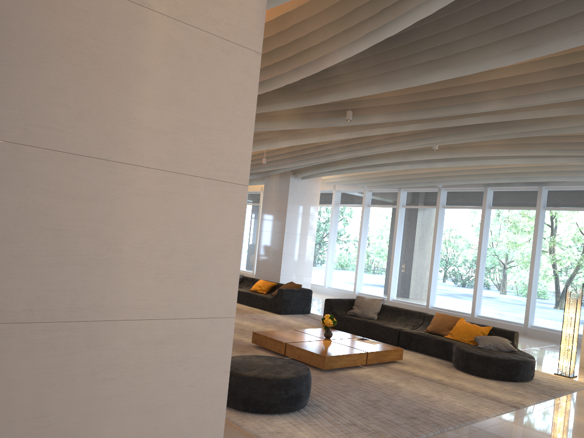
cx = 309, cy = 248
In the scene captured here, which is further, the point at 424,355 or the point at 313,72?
the point at 424,355

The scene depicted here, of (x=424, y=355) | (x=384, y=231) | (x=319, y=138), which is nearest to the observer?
(x=424, y=355)

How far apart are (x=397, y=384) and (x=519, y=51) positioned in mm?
3923

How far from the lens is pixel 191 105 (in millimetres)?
2166

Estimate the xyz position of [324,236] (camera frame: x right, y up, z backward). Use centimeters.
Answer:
(53, 39, -1744)

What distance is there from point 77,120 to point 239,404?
3395 millimetres

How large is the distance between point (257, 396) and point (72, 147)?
10.8 feet

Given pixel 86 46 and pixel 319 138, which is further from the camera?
pixel 319 138

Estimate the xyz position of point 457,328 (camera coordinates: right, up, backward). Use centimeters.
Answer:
(242, -131, -828)

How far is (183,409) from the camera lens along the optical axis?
2.25 metres

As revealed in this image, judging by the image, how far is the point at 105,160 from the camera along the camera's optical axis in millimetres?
1945

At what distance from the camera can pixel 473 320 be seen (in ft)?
42.1

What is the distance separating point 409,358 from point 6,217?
6.89 metres

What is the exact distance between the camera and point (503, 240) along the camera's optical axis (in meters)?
12.6

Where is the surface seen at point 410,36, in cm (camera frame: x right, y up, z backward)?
(106, 220, -527)

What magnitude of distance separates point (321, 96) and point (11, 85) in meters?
5.35

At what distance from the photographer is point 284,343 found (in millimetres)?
7028

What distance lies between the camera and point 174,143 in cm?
213

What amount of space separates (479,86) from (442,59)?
42.2 inches

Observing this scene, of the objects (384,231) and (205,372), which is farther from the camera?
(384,231)

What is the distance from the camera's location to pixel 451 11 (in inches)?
186

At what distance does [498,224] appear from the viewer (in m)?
12.7

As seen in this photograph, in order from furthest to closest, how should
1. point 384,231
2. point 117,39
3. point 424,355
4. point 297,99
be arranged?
point 384,231 > point 424,355 > point 297,99 > point 117,39
